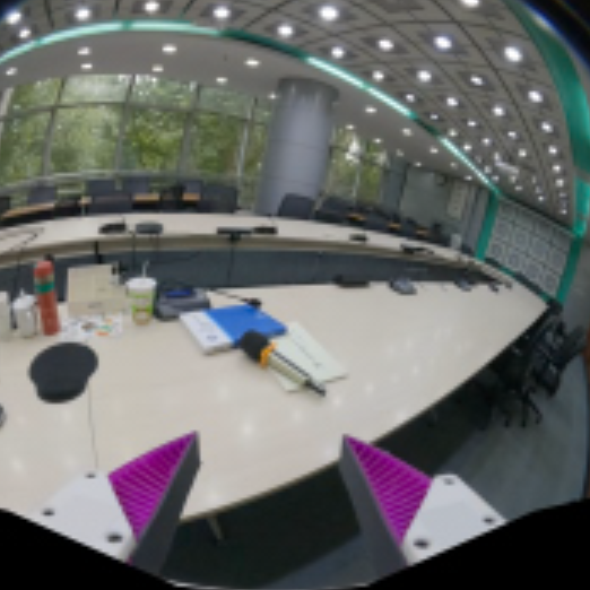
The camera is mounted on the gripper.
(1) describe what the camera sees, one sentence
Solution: A gripper with purple ribbed fingers faces a long pale table in a large conference room, with a microphone, papers, a blue-and-white item, a cup and other small items on it, and windows showing trees behind.
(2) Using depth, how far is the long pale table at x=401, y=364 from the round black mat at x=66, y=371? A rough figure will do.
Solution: 1.0m.
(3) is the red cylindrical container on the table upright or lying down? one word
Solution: Upright
